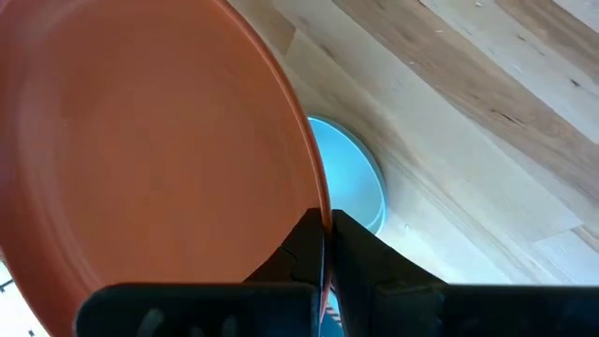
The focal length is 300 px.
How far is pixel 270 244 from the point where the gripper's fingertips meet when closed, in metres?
0.034

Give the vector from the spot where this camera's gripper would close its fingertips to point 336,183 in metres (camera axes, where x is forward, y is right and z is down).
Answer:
(0.275, 0.034, -0.003)

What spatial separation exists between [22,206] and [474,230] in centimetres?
34.6

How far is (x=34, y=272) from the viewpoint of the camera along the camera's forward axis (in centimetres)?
16.7

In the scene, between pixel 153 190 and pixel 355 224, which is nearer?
pixel 355 224

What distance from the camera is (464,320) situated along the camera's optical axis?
0.123 feet

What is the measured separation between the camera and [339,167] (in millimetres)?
366

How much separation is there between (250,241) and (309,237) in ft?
0.203

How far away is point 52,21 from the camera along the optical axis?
132mm

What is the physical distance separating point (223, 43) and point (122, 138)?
0.263 ft

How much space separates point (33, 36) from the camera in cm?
13.6

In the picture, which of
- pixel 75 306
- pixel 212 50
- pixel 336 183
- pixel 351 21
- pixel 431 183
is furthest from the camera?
pixel 336 183

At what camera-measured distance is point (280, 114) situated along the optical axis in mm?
108

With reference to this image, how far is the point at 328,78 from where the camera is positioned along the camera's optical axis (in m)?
0.317

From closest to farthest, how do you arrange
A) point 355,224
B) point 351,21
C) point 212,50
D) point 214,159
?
point 355,224, point 212,50, point 214,159, point 351,21

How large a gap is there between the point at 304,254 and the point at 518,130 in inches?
9.06

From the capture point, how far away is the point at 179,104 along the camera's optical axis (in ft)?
0.434

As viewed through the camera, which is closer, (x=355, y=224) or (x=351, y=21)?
(x=355, y=224)

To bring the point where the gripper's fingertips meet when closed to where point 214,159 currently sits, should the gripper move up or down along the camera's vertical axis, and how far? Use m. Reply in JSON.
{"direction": "up", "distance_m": 0.024}

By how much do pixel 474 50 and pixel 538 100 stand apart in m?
0.056

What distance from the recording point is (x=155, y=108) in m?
0.138

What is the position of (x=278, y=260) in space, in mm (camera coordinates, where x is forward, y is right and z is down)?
(68, -5, 20)

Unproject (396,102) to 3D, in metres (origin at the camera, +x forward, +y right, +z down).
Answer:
(0.280, 0.088, -0.063)

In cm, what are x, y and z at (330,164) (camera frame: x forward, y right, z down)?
(37.4, 3.6, -0.8)

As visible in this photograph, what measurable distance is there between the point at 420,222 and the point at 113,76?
0.304 metres

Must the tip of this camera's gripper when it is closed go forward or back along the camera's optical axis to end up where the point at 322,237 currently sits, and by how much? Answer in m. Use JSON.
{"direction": "back", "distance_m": 0.027}

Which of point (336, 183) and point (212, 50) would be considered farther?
point (336, 183)
